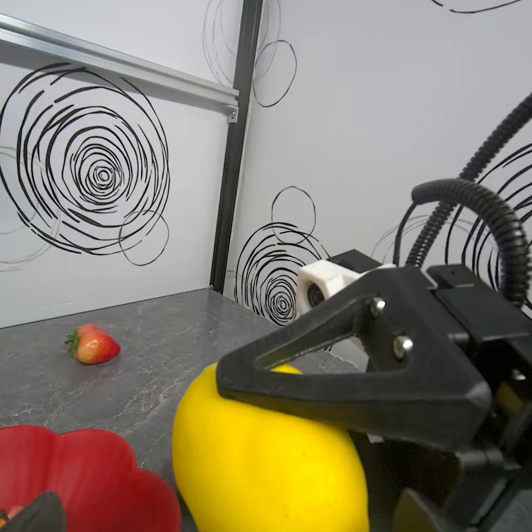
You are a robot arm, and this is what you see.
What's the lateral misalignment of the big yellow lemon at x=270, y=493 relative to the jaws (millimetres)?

13 right

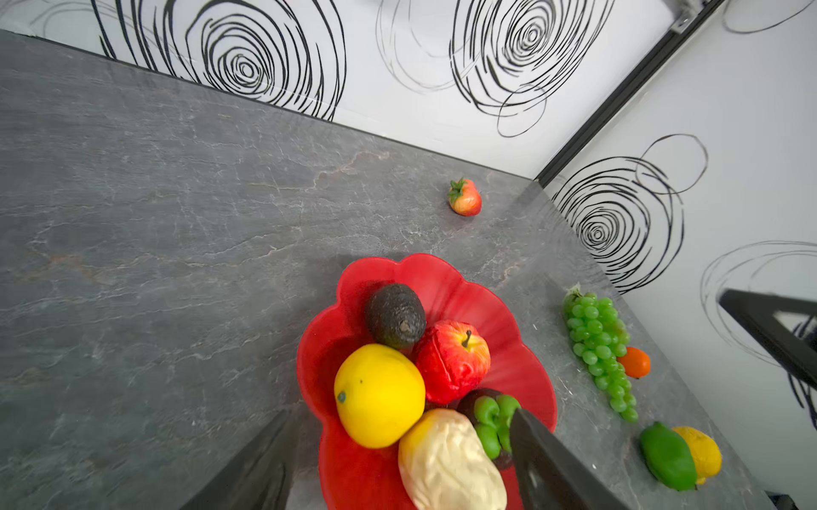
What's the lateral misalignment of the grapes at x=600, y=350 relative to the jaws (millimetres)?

281 right

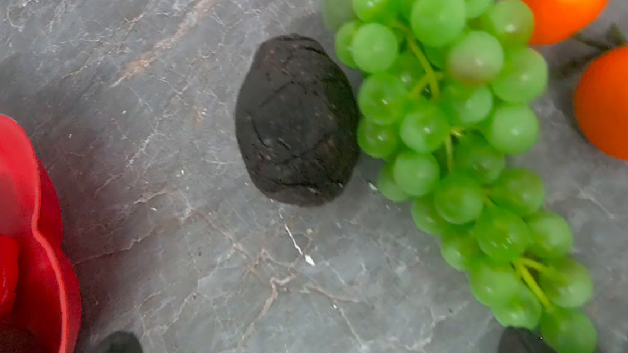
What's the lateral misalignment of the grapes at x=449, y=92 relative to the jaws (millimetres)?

52 right

